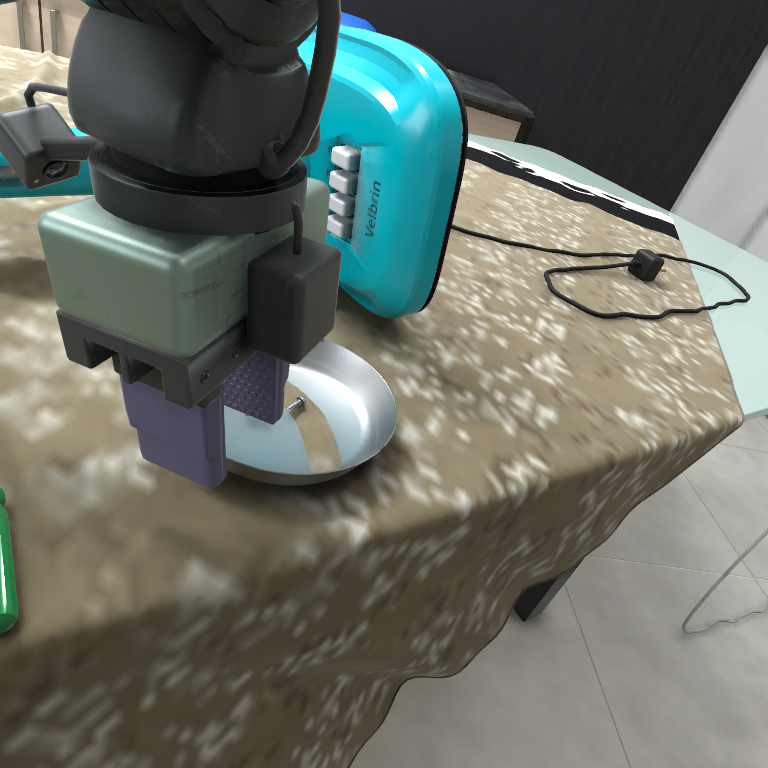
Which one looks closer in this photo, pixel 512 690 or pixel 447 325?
pixel 447 325

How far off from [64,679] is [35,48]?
189.7 cm

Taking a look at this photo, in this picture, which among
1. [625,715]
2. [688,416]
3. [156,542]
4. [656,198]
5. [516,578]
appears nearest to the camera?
[156,542]

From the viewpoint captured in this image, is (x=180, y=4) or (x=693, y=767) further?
(x=693, y=767)

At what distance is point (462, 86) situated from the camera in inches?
67.41

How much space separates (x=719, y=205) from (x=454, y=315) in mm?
2537

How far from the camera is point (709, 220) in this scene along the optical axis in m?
2.514

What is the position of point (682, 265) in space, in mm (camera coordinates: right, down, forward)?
(488, -194, 901)

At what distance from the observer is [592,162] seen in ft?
7.585

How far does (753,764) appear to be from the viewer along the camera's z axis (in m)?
1.056

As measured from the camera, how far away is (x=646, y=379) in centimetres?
52.1

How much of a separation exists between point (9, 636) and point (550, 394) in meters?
0.379

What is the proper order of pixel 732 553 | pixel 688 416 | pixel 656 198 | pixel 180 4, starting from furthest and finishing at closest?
pixel 656 198 → pixel 732 553 → pixel 688 416 → pixel 180 4

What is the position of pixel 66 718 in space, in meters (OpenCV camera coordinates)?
(-0.138, 0.145, 0.240)

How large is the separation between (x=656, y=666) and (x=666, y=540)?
16.61 inches

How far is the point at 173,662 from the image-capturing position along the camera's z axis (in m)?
0.259

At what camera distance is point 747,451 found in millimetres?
2025

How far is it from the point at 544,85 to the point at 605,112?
0.281 m

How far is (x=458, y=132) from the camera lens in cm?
34.9

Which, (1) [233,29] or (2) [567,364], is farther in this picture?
(2) [567,364]

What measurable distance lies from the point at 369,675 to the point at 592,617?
3.247 ft

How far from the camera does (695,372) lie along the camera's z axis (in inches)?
22.35

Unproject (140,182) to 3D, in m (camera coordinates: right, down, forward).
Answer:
(-0.071, -0.059, 0.161)
